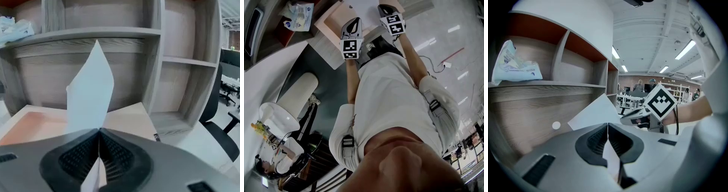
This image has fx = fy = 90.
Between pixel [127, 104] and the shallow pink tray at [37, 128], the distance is 0.41m.
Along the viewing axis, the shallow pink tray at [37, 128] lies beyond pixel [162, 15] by 0.11m.
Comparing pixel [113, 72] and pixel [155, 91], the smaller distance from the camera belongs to pixel [155, 91].
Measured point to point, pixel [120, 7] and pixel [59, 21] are 0.22m apart.
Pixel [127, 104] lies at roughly 0.45m from the camera.
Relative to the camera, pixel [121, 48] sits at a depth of 0.31m.
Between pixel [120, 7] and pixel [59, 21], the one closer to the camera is pixel [59, 21].
